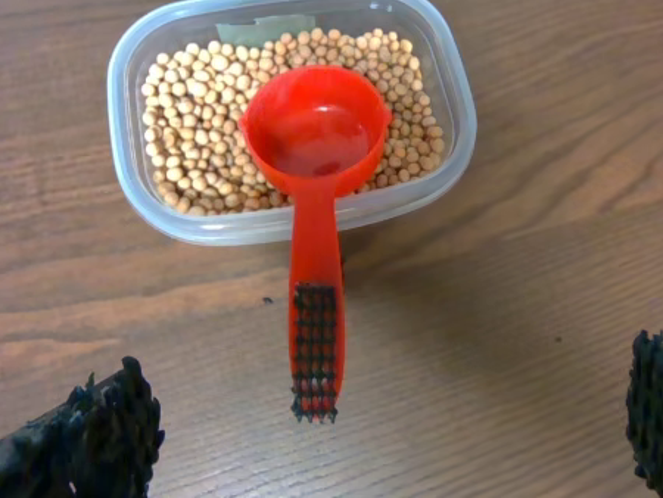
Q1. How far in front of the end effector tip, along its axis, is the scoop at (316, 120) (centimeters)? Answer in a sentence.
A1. Moving straight along its axis, the tool tip reaches the level of the scoop at (316, 120) after 17 centimeters.

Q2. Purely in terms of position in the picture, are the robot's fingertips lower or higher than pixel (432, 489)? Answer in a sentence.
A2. In the picture, the robot's fingertips appear higher than pixel (432, 489).

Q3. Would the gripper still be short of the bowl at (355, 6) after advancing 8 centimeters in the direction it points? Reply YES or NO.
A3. YES

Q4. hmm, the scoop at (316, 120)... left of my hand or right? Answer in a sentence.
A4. Aligning the TCP with the scoop at (316, 120) requires a shift to the left.

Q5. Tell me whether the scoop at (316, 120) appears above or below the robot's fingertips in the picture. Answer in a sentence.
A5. In the picture, the scoop at (316, 120) is above the robot's fingertips.

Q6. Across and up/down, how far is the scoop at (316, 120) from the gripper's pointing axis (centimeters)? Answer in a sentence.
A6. To center the scoop at (316, 120) on the tool axis, the gripper moves 3 centimeters to the left and 2 centimeters up.

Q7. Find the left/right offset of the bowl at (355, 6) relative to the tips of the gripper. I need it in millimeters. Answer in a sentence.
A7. Taken left-right from the claw, the bowl at (355, 6) is located 13 millimeters to the left.

